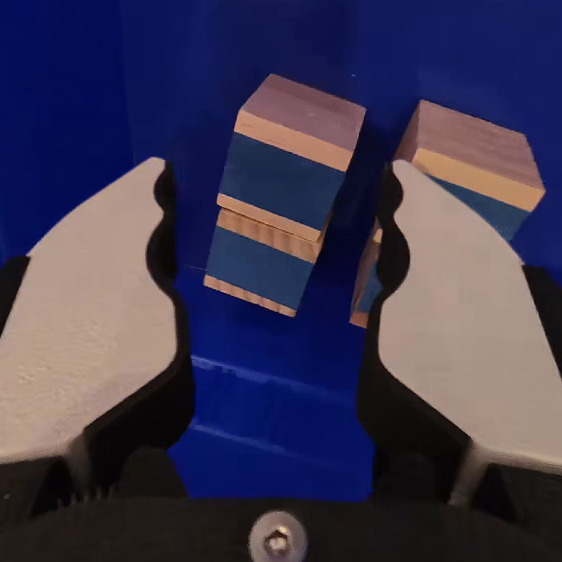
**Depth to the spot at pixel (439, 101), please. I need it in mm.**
170

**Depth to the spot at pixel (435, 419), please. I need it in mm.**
70

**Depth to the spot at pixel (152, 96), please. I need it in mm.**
194

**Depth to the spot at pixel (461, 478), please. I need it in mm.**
70

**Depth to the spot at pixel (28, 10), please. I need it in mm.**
134

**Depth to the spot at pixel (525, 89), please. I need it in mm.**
160

